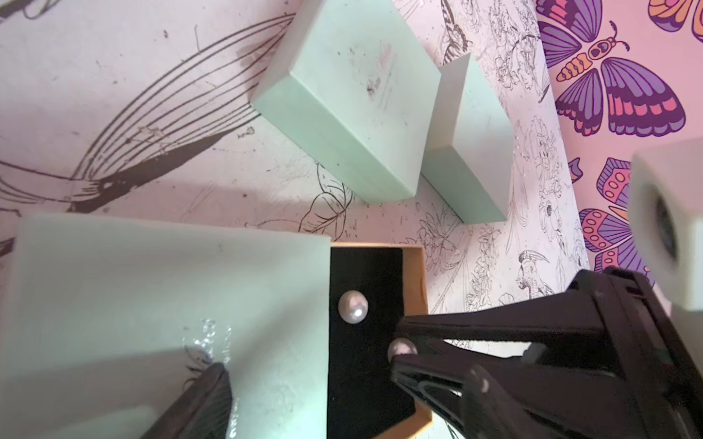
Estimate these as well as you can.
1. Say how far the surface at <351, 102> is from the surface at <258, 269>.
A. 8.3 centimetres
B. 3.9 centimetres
A
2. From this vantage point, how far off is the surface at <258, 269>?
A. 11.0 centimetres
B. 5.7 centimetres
A
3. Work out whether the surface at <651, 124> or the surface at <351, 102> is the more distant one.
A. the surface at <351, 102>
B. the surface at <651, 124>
B
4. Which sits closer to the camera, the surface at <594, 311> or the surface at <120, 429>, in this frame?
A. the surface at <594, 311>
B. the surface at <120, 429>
B
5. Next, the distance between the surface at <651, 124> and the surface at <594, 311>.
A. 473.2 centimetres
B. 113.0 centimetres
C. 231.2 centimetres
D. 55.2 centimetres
D
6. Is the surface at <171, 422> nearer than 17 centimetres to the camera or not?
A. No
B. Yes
B
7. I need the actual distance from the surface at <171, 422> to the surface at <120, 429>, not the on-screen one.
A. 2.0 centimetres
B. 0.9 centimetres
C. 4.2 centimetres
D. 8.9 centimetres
A
